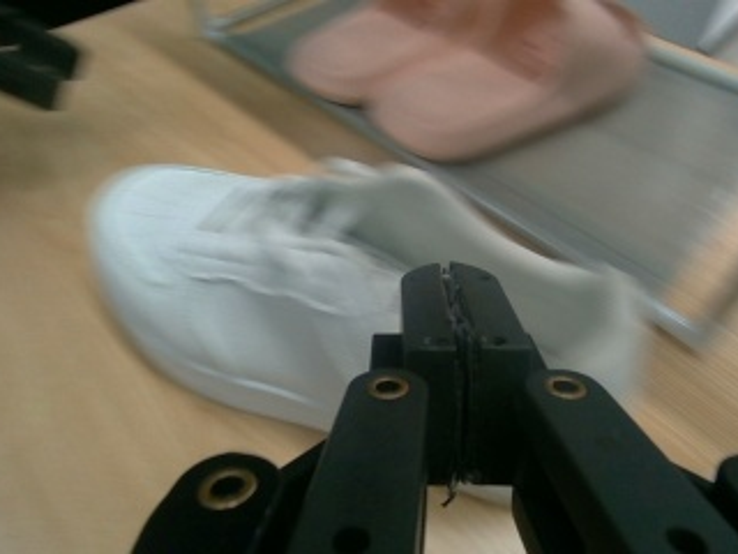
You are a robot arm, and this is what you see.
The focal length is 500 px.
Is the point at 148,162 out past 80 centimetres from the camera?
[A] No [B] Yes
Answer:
[A]
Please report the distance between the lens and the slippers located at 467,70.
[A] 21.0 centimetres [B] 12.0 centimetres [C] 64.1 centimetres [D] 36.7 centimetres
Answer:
[D]
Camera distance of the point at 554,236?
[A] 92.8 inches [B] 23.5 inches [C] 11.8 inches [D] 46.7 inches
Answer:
[C]
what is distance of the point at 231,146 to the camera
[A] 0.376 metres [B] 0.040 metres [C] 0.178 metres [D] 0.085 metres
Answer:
[A]
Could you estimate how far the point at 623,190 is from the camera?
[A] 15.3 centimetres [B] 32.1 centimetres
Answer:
[B]
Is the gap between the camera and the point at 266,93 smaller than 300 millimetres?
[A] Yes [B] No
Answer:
[B]
